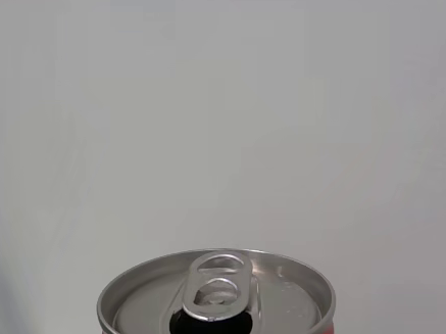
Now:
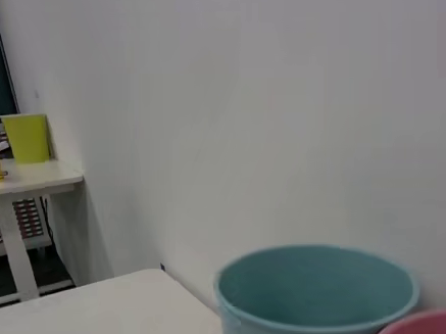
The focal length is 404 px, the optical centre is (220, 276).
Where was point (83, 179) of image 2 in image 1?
out of view
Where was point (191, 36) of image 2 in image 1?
[40, 110]
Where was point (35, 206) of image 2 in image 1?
out of view
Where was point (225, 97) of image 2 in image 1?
[86, 189]
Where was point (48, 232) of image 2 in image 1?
out of view
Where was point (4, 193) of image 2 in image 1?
out of view
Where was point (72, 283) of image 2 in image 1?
out of view
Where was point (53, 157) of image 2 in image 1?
out of view
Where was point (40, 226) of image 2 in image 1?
out of view
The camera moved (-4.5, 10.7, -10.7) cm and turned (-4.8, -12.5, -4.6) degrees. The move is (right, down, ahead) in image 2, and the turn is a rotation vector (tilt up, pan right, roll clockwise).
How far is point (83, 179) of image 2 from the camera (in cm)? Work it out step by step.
Same point in image 1: out of view, so can't triangulate
Depth ≈ 151.1 cm
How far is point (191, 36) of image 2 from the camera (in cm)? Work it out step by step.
Same point in image 1: (40, 110)
Lens distortion: small
Without the rotation = (40, 110) rotated by (4.8, 12.5, 4.6) degrees = (147, 71)
Shift in x = 147 - 191 = -44 px
Pixels from centre = 147 - 220 = -73 px
Depth = (focal length × move right - pixels from centre × move ahead) / shift = (404 × (-4.5) - (-73) × (-10.7)) / (-44) = (-1818 - 781.1) / (-44) = -2599.1 / (-44) = 59.1 cm
